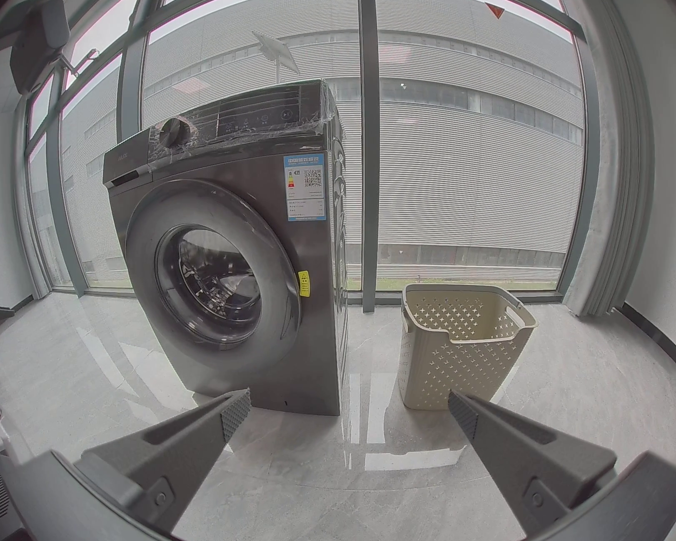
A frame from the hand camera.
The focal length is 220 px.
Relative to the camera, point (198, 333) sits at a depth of 20 inches.
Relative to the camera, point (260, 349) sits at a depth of 20 inches.
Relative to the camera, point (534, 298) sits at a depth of 45 inches.
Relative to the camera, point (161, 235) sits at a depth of 16 inches.
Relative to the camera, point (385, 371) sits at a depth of 30 inches.
